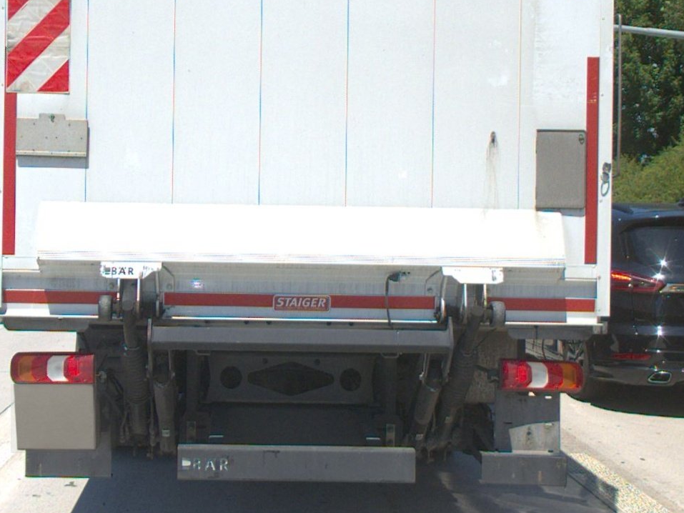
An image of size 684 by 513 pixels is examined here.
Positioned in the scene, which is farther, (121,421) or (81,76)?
(121,421)

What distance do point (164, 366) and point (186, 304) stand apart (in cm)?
233

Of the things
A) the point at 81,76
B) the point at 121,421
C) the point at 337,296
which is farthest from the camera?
the point at 121,421

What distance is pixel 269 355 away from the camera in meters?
5.11

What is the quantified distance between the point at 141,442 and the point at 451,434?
1.36m

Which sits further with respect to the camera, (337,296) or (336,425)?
(336,425)

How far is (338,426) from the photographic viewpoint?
5.05 meters

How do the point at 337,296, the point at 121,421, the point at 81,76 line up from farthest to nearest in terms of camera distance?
the point at 121,421 → the point at 81,76 → the point at 337,296

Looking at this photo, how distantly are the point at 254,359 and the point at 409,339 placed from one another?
210 centimetres

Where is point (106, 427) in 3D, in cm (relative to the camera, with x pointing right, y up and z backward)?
(-102, -71, -496)

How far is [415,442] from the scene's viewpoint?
4.91 m

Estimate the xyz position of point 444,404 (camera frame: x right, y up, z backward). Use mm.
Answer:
(440, -609, -5099)

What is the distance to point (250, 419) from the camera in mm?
5242

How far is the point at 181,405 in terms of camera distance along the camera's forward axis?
15.8ft

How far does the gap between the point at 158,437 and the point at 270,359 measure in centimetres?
59

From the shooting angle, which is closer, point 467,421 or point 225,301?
point 225,301

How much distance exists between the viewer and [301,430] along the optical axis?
5.24m

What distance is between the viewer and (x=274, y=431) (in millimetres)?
5277

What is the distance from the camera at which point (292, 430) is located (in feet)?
17.3

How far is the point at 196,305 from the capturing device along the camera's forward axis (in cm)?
465

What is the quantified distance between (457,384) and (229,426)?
54.9 inches

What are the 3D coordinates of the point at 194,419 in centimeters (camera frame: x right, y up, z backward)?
(-65, -68, -505)

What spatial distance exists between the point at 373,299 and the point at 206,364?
774 millimetres
